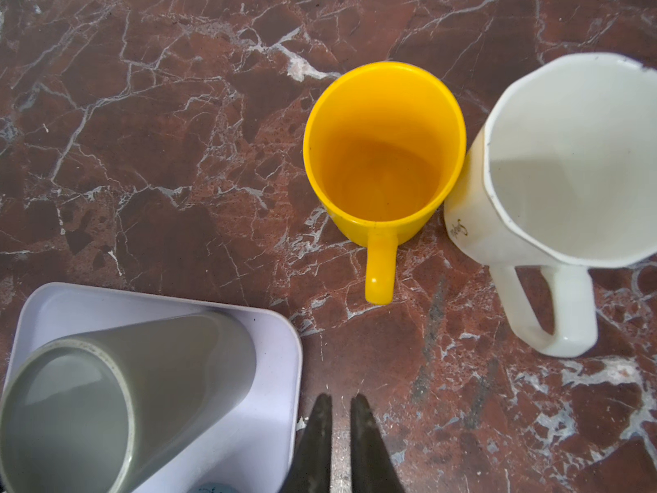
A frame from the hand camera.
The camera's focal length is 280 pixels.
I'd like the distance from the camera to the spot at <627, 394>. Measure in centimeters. 18.7cm.
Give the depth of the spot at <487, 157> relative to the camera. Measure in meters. 0.116m.
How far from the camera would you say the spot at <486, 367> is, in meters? 0.204m.
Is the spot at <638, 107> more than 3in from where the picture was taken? Yes.
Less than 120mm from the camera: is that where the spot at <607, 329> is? No.
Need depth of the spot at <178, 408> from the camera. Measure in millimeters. 144mm.
